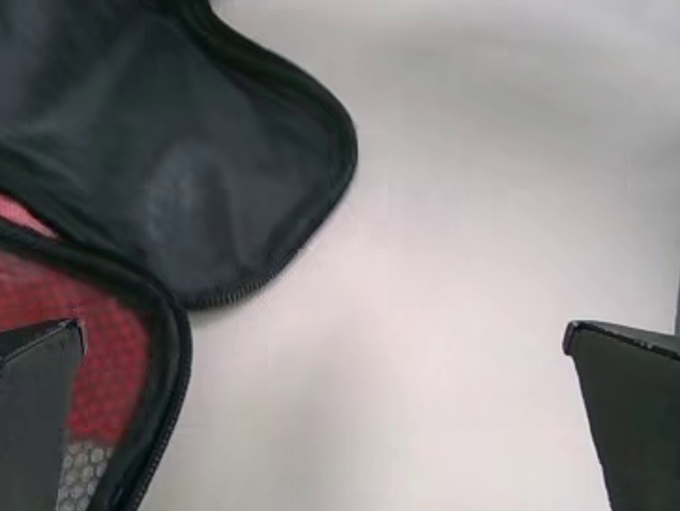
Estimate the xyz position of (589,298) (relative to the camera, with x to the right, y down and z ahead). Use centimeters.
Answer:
(8.0, 1.4, 24.8)

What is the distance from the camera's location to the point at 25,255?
0.209 meters

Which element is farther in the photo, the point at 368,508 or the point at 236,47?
the point at 236,47

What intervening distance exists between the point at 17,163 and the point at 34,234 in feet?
0.106

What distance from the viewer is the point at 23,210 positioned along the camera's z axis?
219mm

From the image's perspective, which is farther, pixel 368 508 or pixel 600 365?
pixel 368 508

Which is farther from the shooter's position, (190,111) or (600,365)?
(190,111)

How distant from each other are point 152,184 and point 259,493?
10.5cm

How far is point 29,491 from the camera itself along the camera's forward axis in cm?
7.5

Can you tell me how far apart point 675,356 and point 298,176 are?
186 millimetres

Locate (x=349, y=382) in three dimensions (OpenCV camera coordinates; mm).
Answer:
(3, 38, 223)

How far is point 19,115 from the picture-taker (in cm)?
23.7

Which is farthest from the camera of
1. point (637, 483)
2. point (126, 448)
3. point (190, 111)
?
point (190, 111)

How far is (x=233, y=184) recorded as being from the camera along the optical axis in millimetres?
250

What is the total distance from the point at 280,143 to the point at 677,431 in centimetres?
20.3

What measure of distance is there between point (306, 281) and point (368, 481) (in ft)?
0.238

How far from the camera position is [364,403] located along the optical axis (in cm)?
21.9

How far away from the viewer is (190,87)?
0.269 meters

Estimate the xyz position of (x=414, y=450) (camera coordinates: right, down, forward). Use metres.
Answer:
(0.021, 0.055, 0.210)

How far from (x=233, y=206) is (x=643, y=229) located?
0.143 m

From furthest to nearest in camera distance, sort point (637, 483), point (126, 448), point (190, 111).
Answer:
point (190, 111), point (126, 448), point (637, 483)

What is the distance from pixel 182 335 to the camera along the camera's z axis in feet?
0.657

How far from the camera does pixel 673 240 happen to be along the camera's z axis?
267 mm
